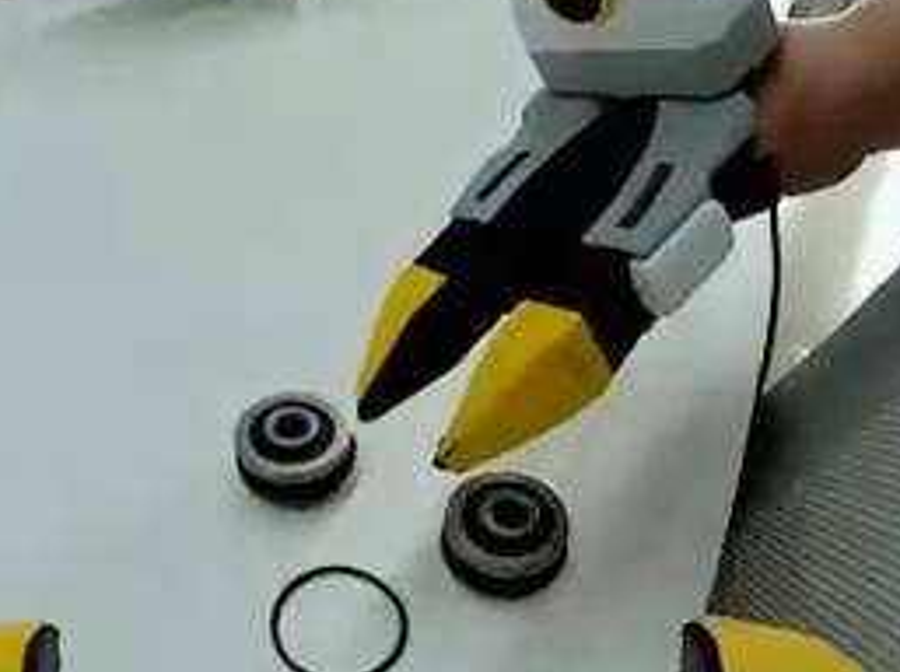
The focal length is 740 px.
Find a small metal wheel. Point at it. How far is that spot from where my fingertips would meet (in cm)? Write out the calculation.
Where the fingertips would meet: pixel (423, 642), depth ≈ 11.6 cm
Small metal wheel: pixel (502, 519), depth ≈ 23.6 cm
Forward = object depth - fingertip depth = 23.6 - 11.6 = 12.0 cm
Right of the fingertips ≈ 3.0 cm
Down from the fingertips ≈ 1.6 cm
Straight-line distance = √(forward² + right² + down²) = √(12.0² + 3.0² + 1.6²) = 12.5 cm
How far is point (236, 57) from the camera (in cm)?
65.4
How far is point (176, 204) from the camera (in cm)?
43.0
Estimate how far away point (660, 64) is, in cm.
20.0
